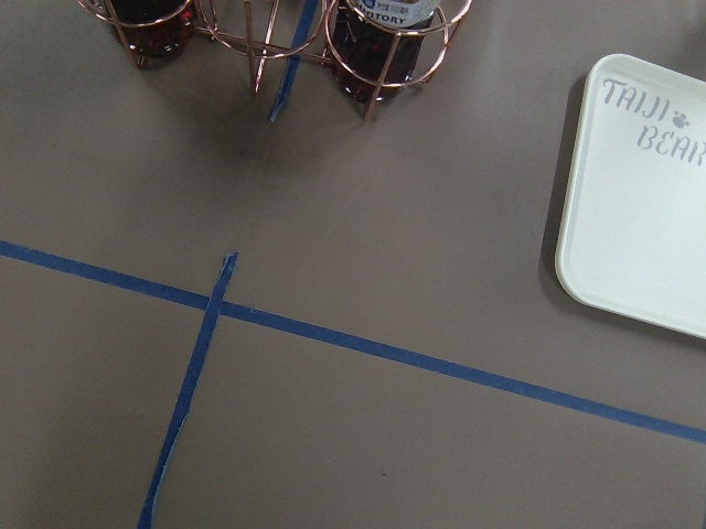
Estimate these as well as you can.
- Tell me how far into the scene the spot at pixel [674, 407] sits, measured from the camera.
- 0.396 meters, roughly.
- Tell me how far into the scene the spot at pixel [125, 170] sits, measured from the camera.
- 0.372 meters, roughly.
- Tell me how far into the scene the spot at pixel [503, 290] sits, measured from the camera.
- 0.395 meters, roughly.
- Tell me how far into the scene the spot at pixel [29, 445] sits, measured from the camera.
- 0.333 meters, roughly.
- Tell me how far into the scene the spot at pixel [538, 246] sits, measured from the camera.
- 0.405 meters, roughly.
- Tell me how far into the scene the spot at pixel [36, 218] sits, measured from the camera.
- 0.359 meters, roughly.
